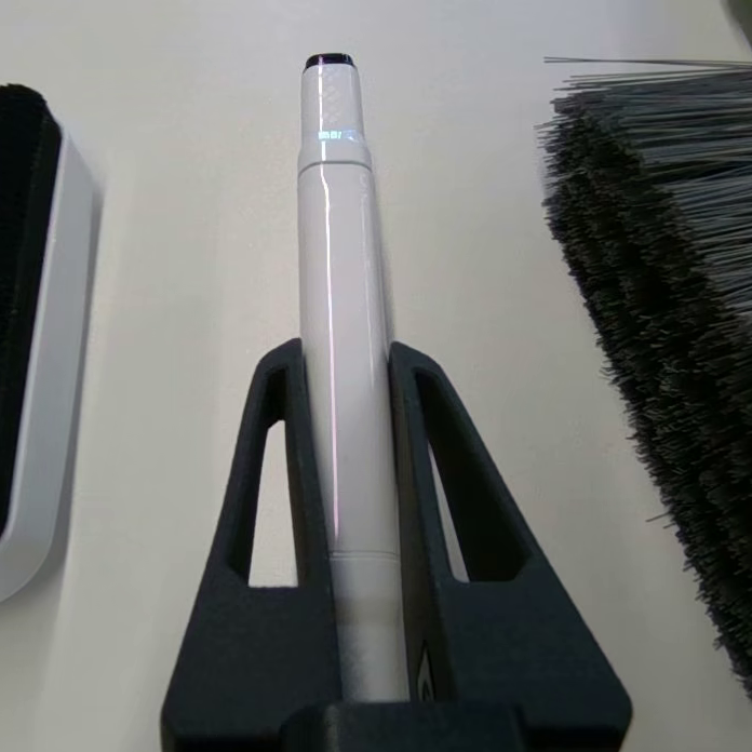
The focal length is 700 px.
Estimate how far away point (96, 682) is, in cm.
14.0
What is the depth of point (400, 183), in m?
0.19
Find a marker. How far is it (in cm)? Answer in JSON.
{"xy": [345, 306], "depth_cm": 12.9}
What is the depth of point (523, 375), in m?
0.16
